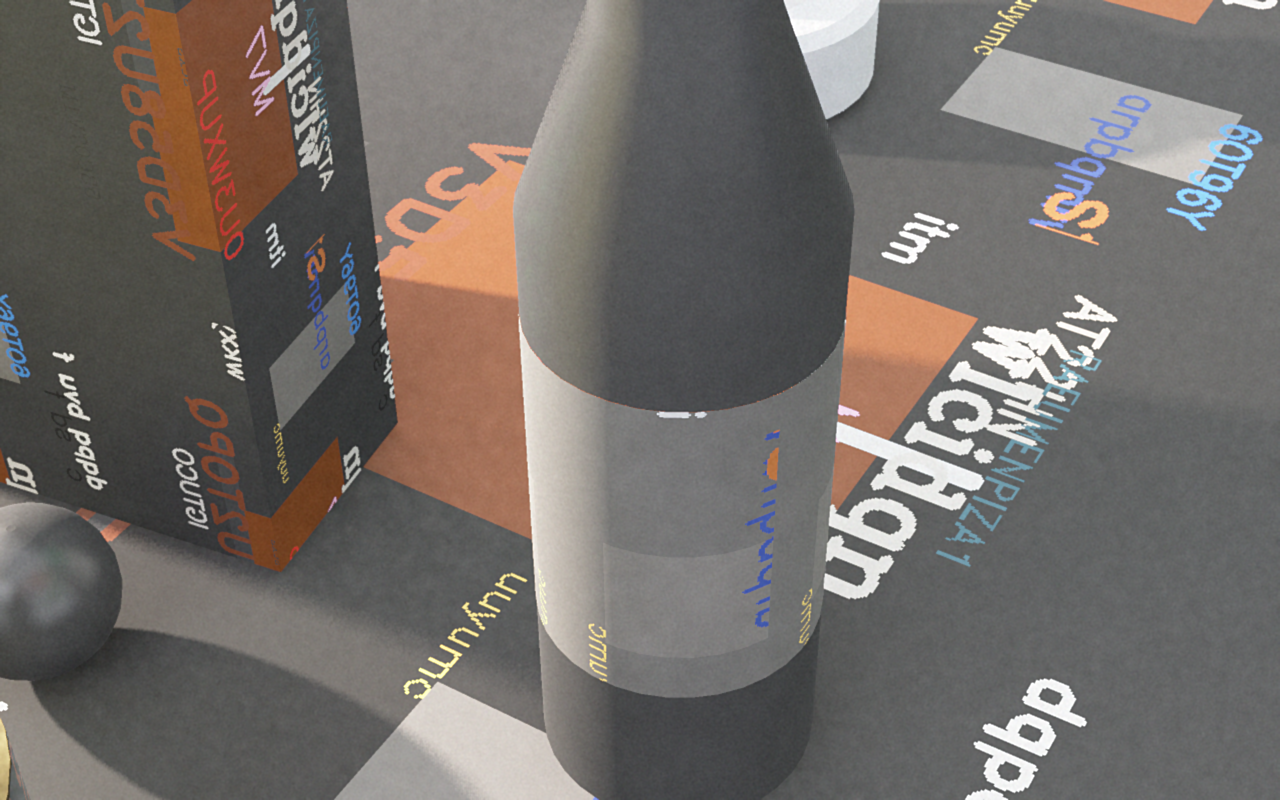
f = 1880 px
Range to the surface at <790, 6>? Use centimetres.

58.9

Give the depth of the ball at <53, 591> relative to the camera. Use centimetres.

40.6

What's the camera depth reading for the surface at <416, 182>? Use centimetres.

58.0

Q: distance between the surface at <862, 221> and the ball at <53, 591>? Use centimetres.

26.6

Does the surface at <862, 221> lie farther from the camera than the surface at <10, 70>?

Yes.

